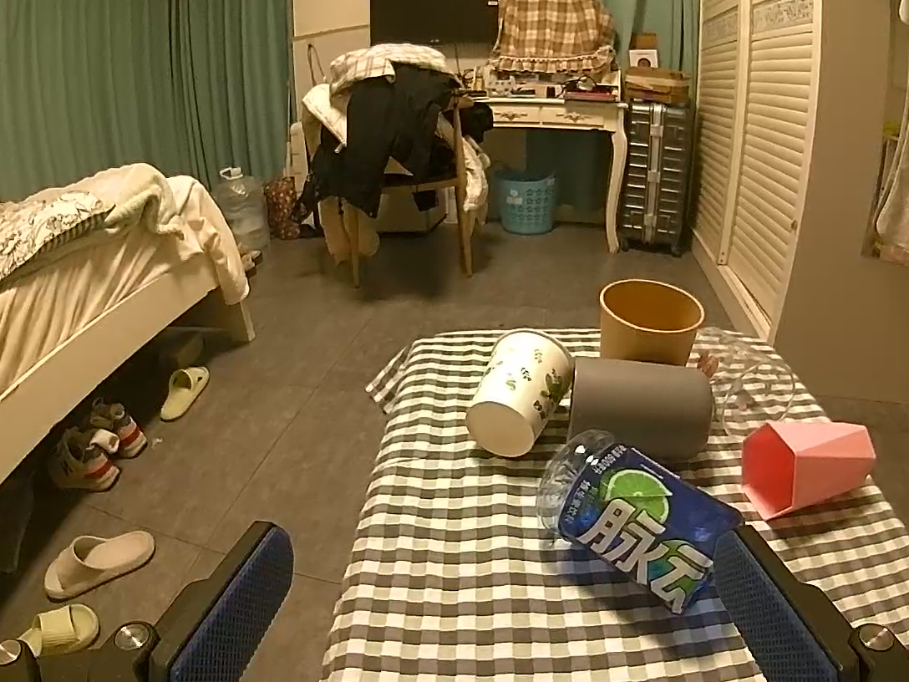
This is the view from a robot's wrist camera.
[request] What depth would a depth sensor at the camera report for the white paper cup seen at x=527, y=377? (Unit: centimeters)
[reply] approximately 37.0 cm
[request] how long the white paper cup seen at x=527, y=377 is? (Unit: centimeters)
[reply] approximately 9.9 cm
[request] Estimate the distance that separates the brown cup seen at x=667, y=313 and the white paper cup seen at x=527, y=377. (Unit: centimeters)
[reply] approximately 15.3 cm
